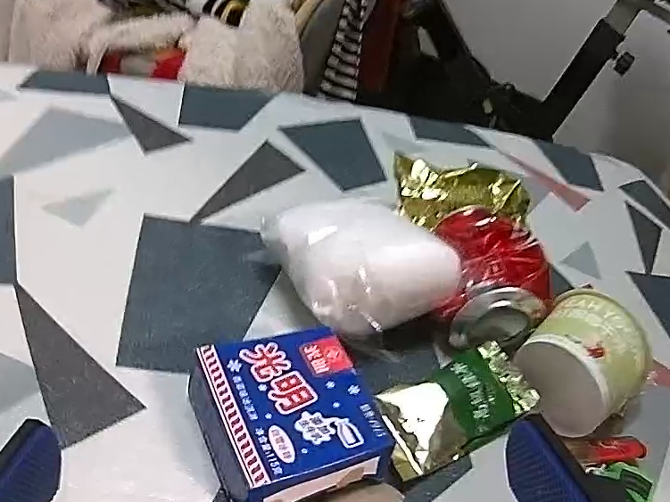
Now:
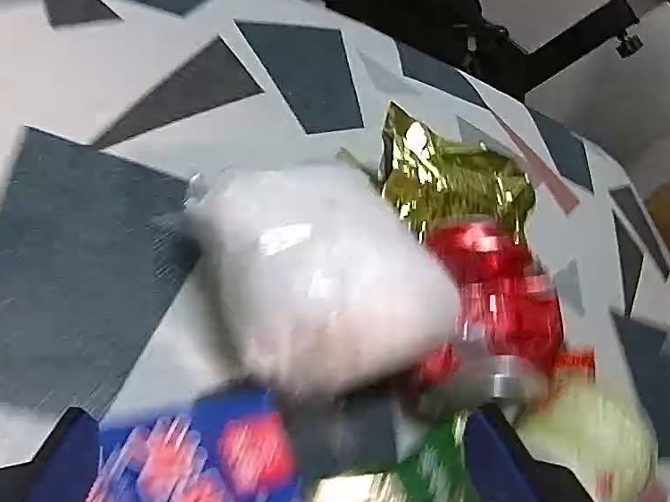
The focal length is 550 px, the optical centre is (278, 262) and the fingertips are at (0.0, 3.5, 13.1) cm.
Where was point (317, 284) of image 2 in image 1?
[345, 254]
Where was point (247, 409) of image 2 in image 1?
[315, 337]
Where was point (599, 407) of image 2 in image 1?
[583, 306]
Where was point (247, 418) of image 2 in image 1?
[316, 341]
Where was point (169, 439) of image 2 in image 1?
[265, 353]
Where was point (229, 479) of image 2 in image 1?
[307, 375]
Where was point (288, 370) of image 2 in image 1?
[341, 315]
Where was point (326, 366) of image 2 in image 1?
[367, 310]
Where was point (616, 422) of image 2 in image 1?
[599, 313]
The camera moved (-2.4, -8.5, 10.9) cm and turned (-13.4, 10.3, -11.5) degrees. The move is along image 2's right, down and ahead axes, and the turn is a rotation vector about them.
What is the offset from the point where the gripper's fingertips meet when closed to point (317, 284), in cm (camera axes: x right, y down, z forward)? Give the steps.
In image 1: (345, 254)
Lens distortion: small
Corrected for the turn = (345, 254) rotated by (13.4, -10.3, 11.5) degrees = (260, 127)
Shift in y = 127 - 284 = -157 px
Pixels from centre = 127 - 262 = -135 px
Depth = (focal length * move down - pixels from centre * move ahead) / shift = (550 * (-8.5) - (-135) * 10.9) / (-157) = (-4675 - (-1471.5)) / (-157) = -3203.5 / (-157) = 20.4 cm
Right of the camera = (x - centre x) * depth / focal length = (317 - 278) * 20.4 / 550 = 1.4 cm
Down from the camera = (y - centre y) * depth / focal length = (284 - 262) * 20.4 / 550 = 0.8 cm
Offset = (right, down, depth) - fingertips = (1.4, 0.8, 20.4) - (0.0, 3.5, 13.1) = (1.4, -2.7, 7.3) cm
Would the fingertips close on that exact spot? no
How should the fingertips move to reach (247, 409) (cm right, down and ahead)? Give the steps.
In image 1: (315, 337)
Lens distortion: small
Corrected for the turn = (315, 337) rotated by (13.4, -10.3, 11.5) degrees = (213, 204)
Shift in y = 204 - 409 = -205 px
Pixels from centre = 204 - 262 = -58 px
Depth = (focal length * move down - pixels from centre * move ahead) / shift = (550 * (-8.5) - (-58) * 10.9) / (-205) = (-4675 - (-632.2)) / (-205) = -4042.8 / (-205) = 19.7 cm
Right of the camera = (x - centre x) * depth / focal length = (247 - 278) * 19.7 / 550 = -1.1 cm
Down from the camera = (y - centre y) * depth / focal length = (409 - 262) * 19.7 / 550 = 5.3 cm
Offset = (right, down, depth) - fingertips = (-1.1, 5.3, 19.7) - (0.0, 3.5, 13.1) = (-1.1, 1.8, 6.6) cm
Would the fingertips close on that exact spot? no
